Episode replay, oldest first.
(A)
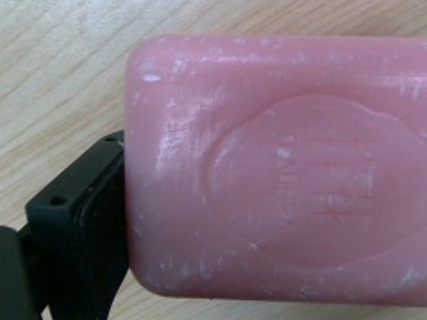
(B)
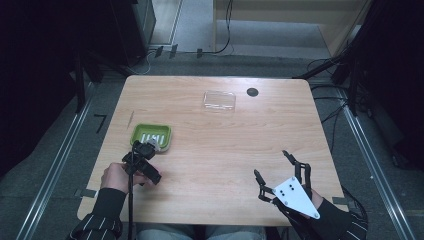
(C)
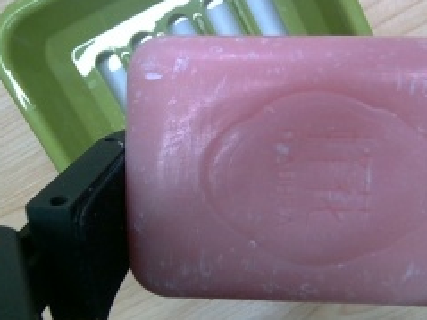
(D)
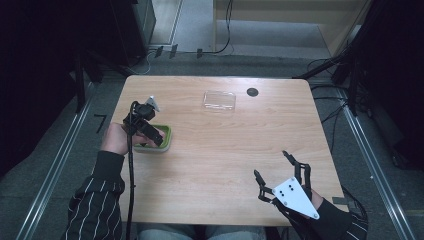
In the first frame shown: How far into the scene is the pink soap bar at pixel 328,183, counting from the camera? 68 millimetres
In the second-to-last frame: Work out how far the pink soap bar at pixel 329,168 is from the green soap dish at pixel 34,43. 135 millimetres
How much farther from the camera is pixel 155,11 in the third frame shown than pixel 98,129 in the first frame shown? 42 millimetres
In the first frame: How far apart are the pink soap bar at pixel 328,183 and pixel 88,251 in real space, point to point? 44 millimetres
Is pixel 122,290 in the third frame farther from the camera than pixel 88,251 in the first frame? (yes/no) yes
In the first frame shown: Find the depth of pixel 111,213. 80 millimetres
